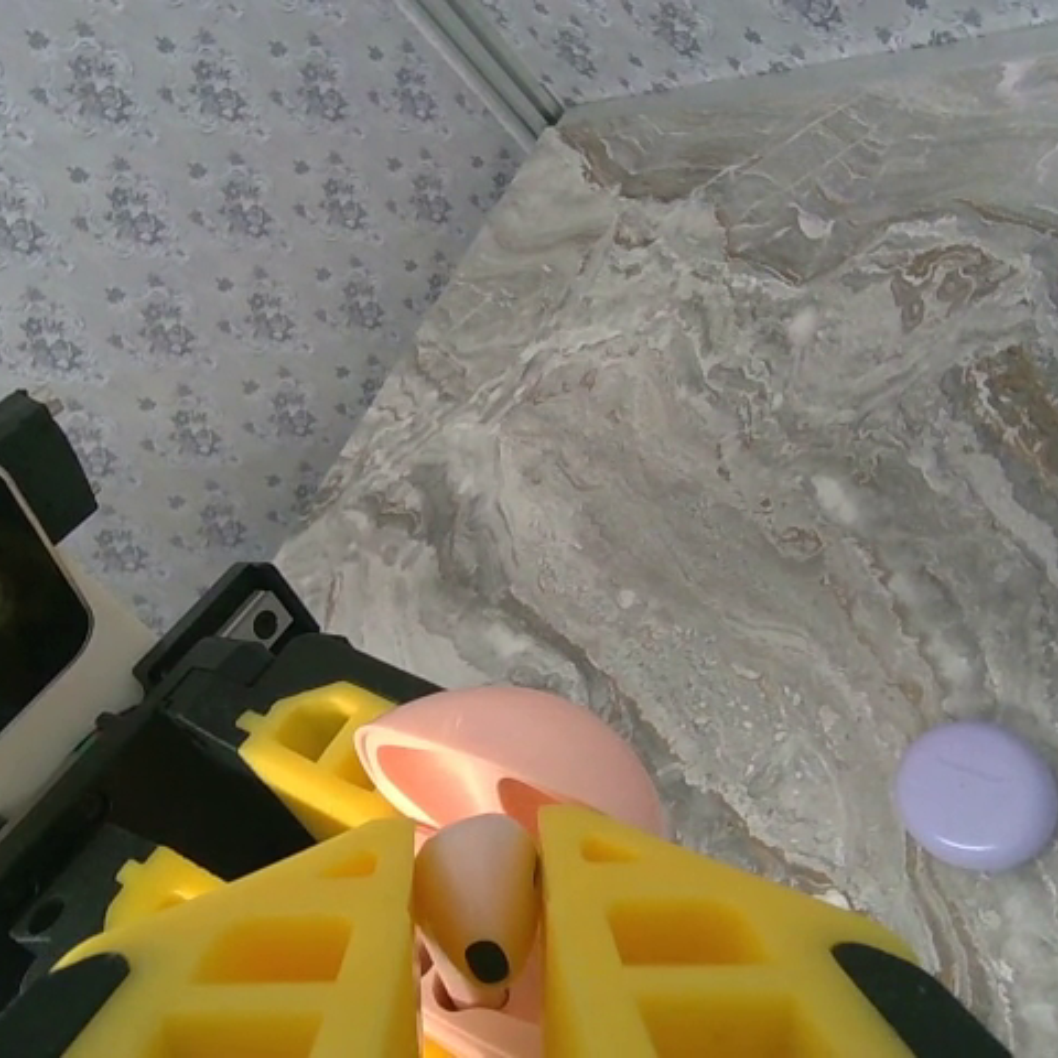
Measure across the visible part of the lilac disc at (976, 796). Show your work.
Real span ≈ 4.8 cm
Edge pixels: (976, 721), (976, 869)
Apparent span = 869 - 721 = 148 px
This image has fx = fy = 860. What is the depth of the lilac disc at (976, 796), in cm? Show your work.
Distance from the camera = focal length · real span / apparent span = 860 · 4.8 / 148 = 27.9 cm
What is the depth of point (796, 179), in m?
0.508
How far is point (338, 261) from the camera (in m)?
0.750
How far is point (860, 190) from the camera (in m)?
0.469
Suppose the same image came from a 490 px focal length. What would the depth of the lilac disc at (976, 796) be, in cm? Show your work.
Distance from the camera = focal length · real span / apparent span = 490 · 4.8 / 148 = 15.9 cm
